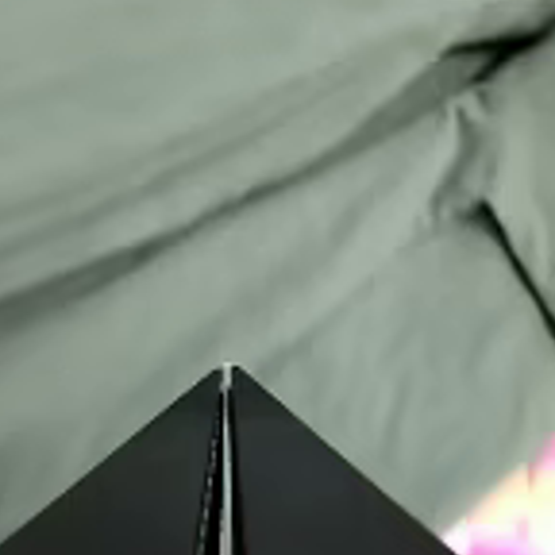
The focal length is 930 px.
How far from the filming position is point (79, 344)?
28.1cm

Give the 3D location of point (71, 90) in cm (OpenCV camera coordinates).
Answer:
(-6.4, -5.9, 28.6)

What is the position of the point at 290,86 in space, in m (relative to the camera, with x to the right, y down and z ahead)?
(0.005, -0.070, 0.338)

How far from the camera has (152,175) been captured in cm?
30.2

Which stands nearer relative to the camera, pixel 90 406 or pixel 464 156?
pixel 90 406

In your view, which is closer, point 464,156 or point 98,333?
point 98,333

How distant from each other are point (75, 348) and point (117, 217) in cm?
4.4

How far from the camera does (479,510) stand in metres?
0.380

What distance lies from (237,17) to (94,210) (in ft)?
0.299

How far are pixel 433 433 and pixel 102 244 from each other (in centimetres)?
15.8

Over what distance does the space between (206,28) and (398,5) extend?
0.313ft

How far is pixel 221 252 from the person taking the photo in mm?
316

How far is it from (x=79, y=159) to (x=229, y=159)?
5.8 centimetres

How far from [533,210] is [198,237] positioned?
175 mm

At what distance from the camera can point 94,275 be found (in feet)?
0.939

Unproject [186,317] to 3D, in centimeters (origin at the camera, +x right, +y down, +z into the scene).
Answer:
(-3.0, 1.3, 30.5)

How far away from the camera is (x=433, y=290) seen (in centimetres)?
37.4

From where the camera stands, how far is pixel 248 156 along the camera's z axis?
326 millimetres

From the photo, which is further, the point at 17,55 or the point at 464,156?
the point at 464,156

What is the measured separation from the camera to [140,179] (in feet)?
0.980

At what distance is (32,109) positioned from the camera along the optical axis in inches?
10.93
